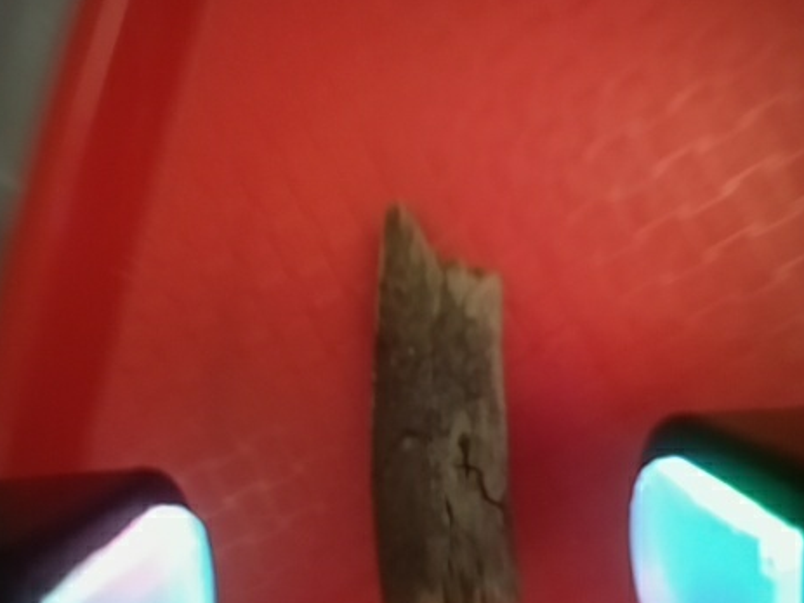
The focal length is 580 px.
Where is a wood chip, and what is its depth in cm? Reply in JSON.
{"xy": [443, 443], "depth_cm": 9.3}
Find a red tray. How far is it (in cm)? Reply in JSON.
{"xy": [674, 113], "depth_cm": 10.2}
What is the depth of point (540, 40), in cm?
10.6
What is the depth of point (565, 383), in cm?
10.3
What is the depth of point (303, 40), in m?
0.114
